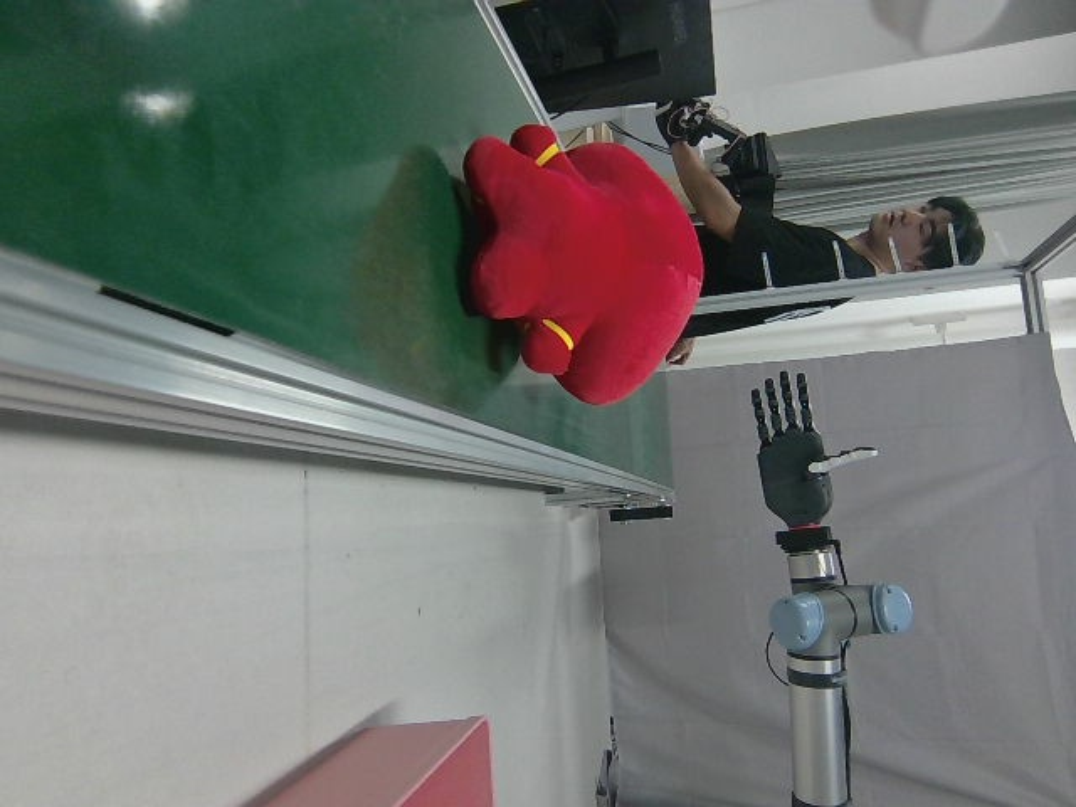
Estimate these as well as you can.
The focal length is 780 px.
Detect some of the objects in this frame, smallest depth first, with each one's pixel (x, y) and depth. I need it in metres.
1. red plush toy: [599, 264], 0.430 m
2. red box: [444, 764], 0.653 m
3. black monitor: [577, 54], 1.226 m
4. gray curtain: [967, 505], 1.527 m

